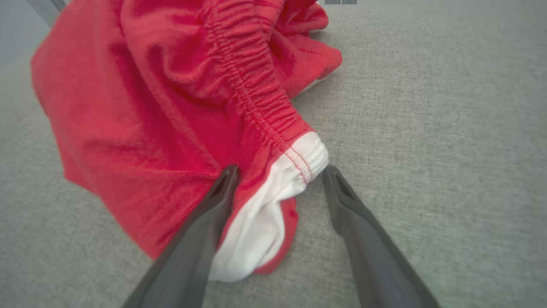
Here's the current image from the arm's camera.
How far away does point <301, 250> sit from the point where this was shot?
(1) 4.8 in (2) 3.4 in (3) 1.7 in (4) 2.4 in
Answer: (2) 3.4 in
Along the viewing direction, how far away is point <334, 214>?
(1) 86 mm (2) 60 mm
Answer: (1) 86 mm
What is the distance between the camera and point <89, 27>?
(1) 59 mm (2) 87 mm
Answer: (2) 87 mm
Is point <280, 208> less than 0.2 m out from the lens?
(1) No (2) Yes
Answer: (2) Yes
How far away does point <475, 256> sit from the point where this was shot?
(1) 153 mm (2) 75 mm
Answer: (2) 75 mm
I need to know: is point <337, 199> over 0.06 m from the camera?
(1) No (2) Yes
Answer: (2) Yes
